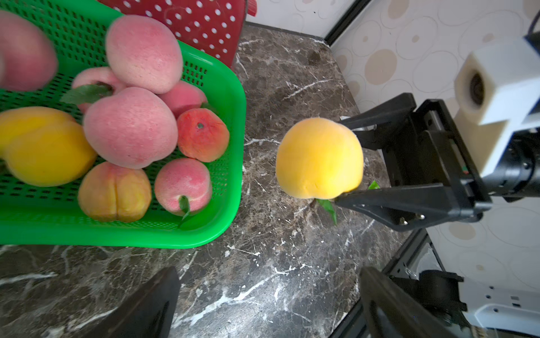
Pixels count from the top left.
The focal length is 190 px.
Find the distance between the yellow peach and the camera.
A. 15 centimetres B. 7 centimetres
A
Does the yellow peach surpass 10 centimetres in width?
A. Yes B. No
B
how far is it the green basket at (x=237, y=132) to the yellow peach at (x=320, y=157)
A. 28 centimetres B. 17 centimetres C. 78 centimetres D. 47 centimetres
B
